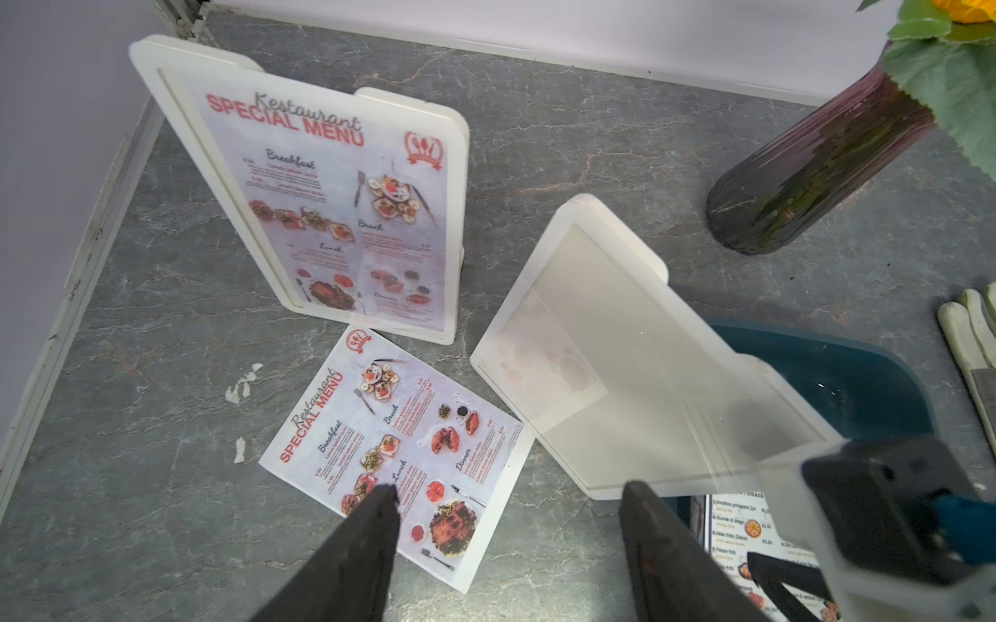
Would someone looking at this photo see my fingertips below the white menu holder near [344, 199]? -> Yes.
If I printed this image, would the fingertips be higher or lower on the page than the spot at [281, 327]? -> The fingertips are lower in the image.
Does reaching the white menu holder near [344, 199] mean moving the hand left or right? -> I'm going with left.
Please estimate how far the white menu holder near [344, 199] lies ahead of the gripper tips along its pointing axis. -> Roughly 16.2 cm.
